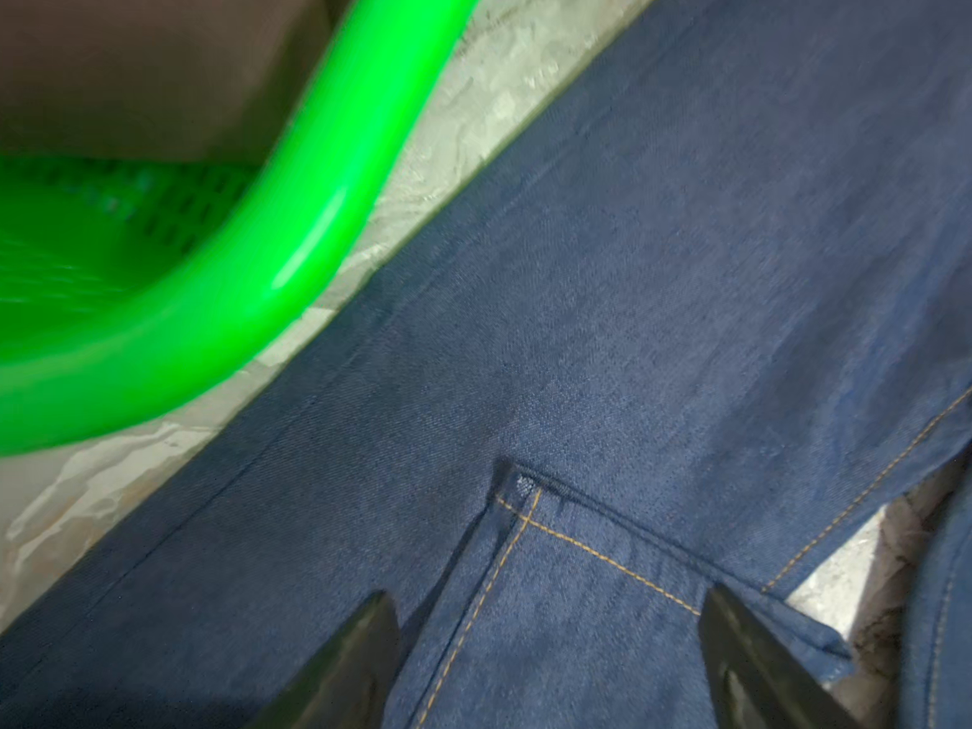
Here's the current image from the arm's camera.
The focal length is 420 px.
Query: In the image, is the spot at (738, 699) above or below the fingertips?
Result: In the image, the spot at (738, 699) is below the fingertips.
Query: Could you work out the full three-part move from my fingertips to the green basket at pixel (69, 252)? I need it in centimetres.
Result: Looks like 15.1cm to the left, 6.0cm up and 7.6cm forward.
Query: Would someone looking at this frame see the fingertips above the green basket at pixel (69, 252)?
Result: No.
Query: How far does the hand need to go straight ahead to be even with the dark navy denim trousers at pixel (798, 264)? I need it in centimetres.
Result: Something like 12.6cm.
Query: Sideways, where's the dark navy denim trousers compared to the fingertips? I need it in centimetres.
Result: 11.6cm to the right, more or less.
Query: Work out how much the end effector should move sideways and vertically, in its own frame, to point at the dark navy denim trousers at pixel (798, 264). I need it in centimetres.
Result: Aligning the claw with the dark navy denim trousers at pixel (798, 264) in the gripper frame takes 11.6cm to the right and 4.4cm up.
